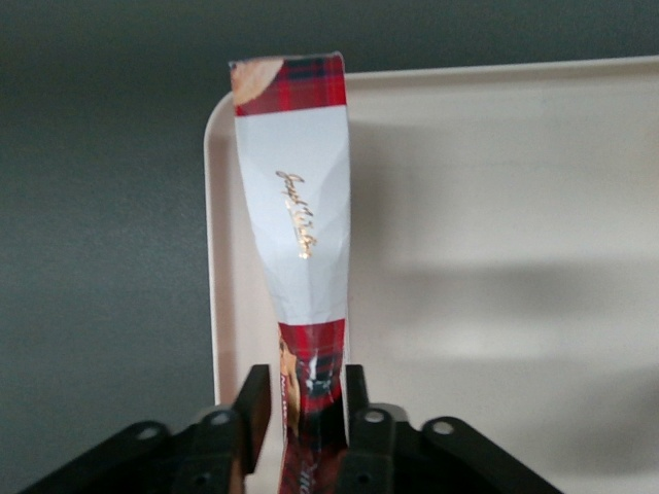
In terms of depth, which comes first from the camera: the spot at pixel (429,239) or the box @ (298,238)? Tell me briefly.
Answer:
The box @ (298,238), by the look of it.
How far apart are the spot at pixel (49,230) and the spot at pixel (467,75) in real space, point to point? [millimeters] Tell me briefly.
Answer:
That's roughly 247 millimetres.
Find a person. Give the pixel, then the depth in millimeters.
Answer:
I can't see the person here.
